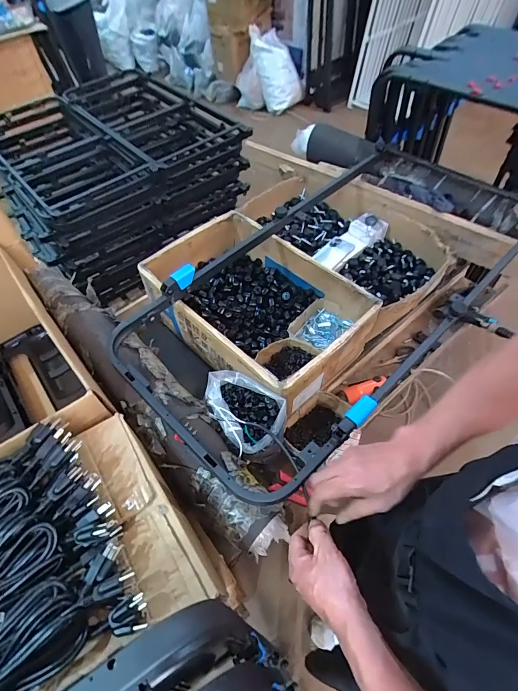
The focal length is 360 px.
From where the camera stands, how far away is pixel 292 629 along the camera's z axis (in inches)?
42.68

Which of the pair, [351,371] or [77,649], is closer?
[77,649]

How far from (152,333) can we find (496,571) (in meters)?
0.972

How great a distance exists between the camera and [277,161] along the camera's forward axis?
130.8 centimetres

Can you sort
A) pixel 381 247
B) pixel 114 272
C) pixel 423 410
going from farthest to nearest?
pixel 114 272, pixel 423 410, pixel 381 247

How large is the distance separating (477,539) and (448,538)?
28 millimetres

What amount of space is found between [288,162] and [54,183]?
4.314 feet

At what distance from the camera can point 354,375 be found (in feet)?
3.238

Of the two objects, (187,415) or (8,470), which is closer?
(8,470)

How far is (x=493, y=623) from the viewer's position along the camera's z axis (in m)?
0.263

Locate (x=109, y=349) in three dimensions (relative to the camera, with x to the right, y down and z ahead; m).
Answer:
(-0.306, 0.011, 0.713)

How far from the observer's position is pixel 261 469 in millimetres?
797

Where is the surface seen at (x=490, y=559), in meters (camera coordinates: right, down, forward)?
(0.193, 0.180, 0.294)

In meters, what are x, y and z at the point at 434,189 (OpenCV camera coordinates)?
(0.494, -0.435, 1.090)

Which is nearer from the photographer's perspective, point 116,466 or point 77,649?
point 77,649

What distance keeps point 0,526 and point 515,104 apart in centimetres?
147.2

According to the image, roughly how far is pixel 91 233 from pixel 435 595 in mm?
1833

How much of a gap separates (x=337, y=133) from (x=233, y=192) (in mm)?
894

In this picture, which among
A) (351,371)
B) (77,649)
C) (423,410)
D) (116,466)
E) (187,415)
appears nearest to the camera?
(77,649)

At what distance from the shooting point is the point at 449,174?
42.54 inches

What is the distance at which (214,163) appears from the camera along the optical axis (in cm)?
217.6

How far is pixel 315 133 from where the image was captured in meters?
1.448

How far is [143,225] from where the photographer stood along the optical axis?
6.043 ft
